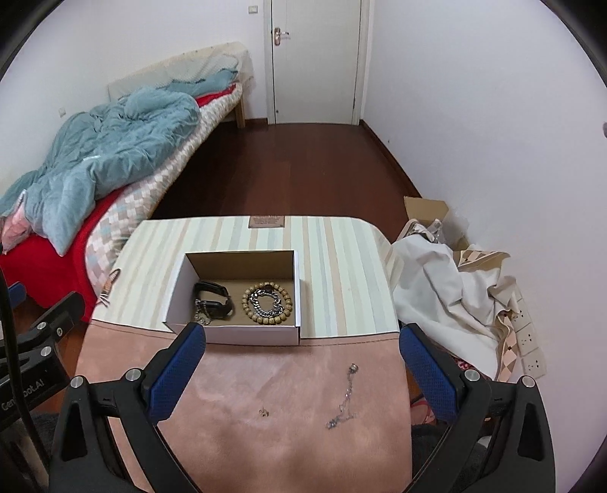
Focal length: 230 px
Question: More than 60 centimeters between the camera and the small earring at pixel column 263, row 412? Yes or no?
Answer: No

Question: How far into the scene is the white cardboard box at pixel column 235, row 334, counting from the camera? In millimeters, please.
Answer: I'd estimate 280 millimeters.

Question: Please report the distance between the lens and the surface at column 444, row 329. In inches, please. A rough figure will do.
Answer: 23 inches.

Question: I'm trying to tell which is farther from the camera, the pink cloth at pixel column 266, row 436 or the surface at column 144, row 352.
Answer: The surface at column 144, row 352.

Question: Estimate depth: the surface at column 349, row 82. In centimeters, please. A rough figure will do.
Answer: I'd estimate 177 centimeters.

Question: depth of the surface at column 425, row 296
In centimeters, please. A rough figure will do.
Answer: That's 68 centimeters.

